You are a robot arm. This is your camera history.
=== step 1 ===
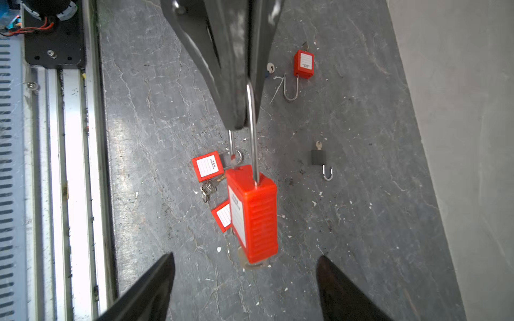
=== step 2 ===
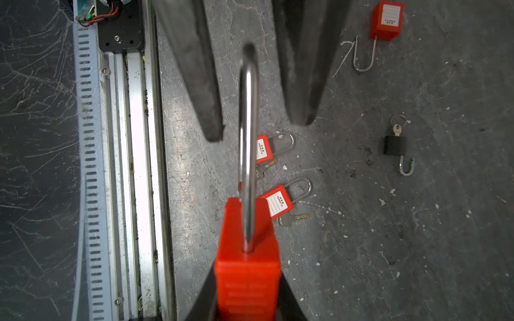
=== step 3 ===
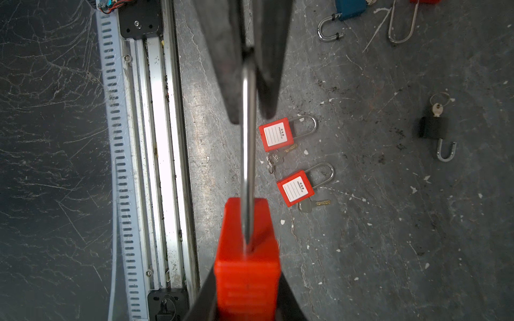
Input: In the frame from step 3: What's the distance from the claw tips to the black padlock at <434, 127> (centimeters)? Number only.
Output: 32.8
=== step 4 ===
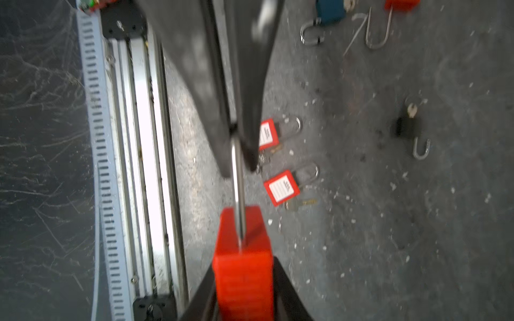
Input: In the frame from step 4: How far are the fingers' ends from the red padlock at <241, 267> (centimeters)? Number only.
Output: 3.2
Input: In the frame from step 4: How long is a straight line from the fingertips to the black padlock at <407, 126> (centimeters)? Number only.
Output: 32.0
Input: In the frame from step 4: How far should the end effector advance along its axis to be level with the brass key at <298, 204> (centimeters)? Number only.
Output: 17.1
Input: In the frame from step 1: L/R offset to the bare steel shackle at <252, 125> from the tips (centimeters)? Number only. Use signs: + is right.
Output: 0.4
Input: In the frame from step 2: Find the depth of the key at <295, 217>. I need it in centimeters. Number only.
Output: 29.5
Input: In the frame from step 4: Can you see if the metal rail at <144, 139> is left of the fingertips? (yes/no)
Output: yes
